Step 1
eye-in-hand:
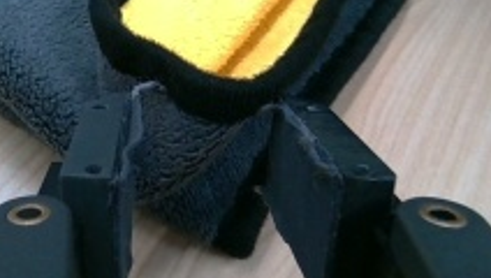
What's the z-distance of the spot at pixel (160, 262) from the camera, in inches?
5.3
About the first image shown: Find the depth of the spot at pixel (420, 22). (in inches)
8.7
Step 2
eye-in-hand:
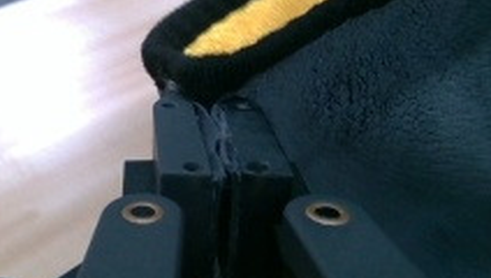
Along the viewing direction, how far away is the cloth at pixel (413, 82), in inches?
6.9
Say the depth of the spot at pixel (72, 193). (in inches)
9.6
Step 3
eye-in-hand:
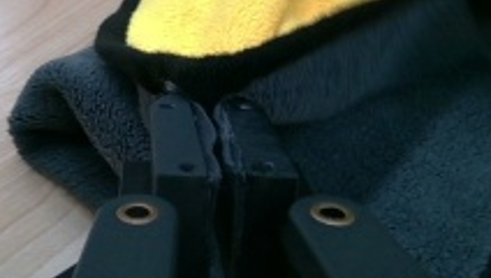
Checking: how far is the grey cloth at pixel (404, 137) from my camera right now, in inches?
8.0
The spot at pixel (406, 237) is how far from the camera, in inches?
6.9
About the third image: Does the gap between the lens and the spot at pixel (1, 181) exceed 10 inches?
No
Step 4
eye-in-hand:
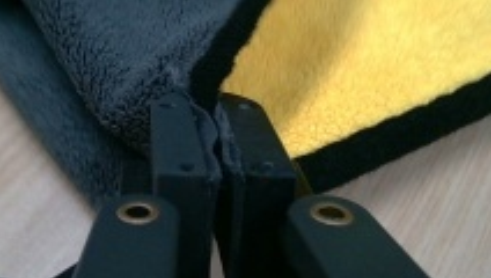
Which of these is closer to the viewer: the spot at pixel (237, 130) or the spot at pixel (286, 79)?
spot at pixel (237, 130)
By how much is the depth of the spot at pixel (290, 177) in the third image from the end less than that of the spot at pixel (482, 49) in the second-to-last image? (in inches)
5.8
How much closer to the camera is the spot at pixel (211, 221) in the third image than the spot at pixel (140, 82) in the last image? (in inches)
1.4
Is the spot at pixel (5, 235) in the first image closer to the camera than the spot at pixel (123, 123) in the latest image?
Yes
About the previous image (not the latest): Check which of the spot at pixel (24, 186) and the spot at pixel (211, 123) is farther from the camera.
spot at pixel (24, 186)
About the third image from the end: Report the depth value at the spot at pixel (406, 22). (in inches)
6.6
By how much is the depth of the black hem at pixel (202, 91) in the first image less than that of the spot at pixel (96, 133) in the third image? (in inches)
1.2
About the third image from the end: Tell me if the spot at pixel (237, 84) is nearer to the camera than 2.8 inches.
No
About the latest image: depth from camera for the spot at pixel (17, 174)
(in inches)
5.0
